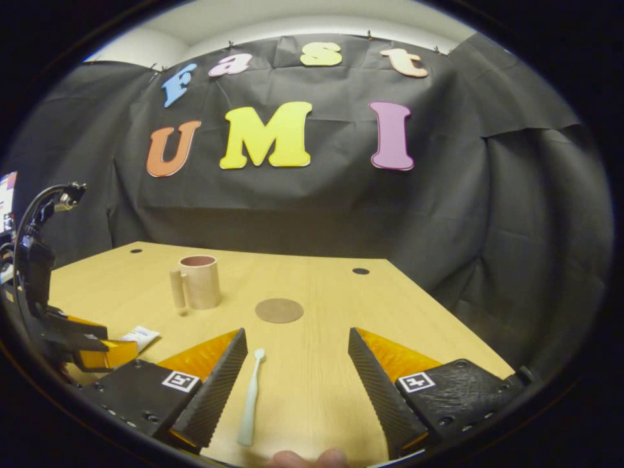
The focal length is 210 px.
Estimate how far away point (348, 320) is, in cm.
32.3
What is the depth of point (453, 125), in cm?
52.6
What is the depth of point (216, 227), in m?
0.743
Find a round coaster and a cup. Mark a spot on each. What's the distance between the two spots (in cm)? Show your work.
Round coaster: at (278, 311), depth ~ 34.8 cm
Cup: at (194, 278), depth ~ 30.6 cm
Offset in the image plane ~ 15.3 cm
Depth offset = 34.8 - 30.6 = 4.2 cm
Distance = sqrt(offset in the image plane**2 + depth offset**2) = sqrt(15.3**2 + 4.2**2) = 15.9 cm
